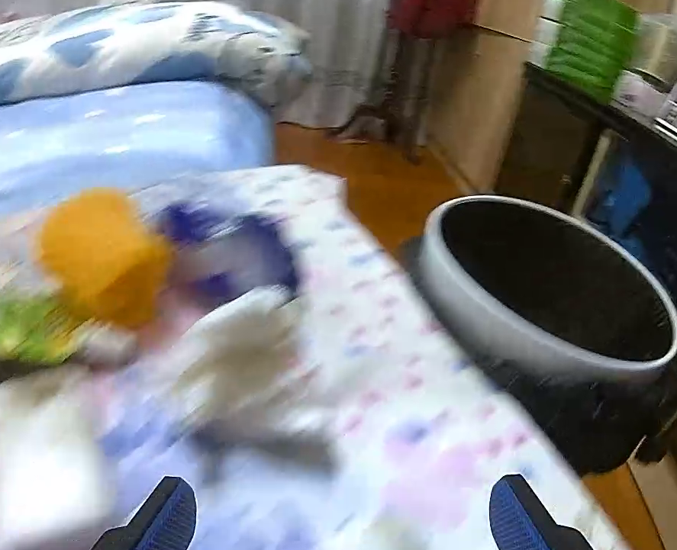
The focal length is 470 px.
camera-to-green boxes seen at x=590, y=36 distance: 121.6cm.
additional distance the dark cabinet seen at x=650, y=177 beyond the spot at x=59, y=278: 67.9cm.
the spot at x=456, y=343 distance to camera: 26.3cm.
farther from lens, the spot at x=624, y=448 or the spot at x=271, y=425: The spot at x=624, y=448.
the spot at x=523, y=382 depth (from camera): 23.4cm.
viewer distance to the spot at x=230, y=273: 23.6cm.
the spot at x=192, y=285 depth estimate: 25.7cm.
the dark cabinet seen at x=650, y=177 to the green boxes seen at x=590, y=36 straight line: 63.6cm.
